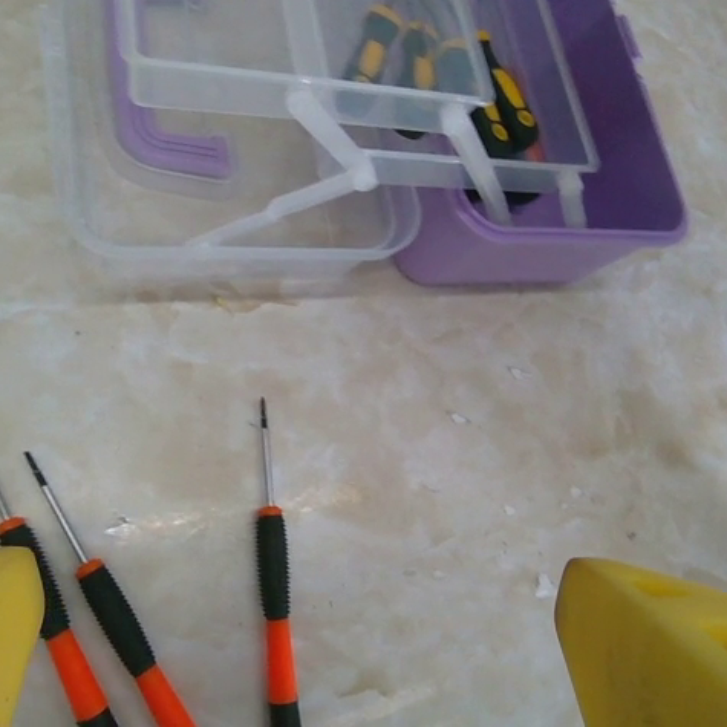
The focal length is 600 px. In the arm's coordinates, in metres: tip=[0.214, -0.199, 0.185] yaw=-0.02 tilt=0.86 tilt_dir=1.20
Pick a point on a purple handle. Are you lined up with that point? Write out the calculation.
Purple handle: pixel (181, 138)
Spot straight below the gripper: (141, 578)
Offset right in the image ≈ 0.000 m
Offset up in the image ≈ 0.213 m
Image right, in the arm's axes = (cos(yaw), sin(yaw)) = (cos(-0.02), sin(-0.02)) = (1.000, -0.020)
Image up, in the arm's axes = (-sin(yaw), cos(yaw)) = (0.020, 1.000)
Move = offset right · image right + offset up · image up = 0.000 · (1.000, -0.020) + 0.213 · (0.020, 1.000) = (0.004, 0.213) m
New position = tip + move = (0.214, -0.199) + (0.004, 0.213) = (0.218, 0.014) m
Distance to move = √(0.004² + 0.213²) = 0.213 m
Lined up (within 0.02 m)? 0.213 ≥ 0.02, so no
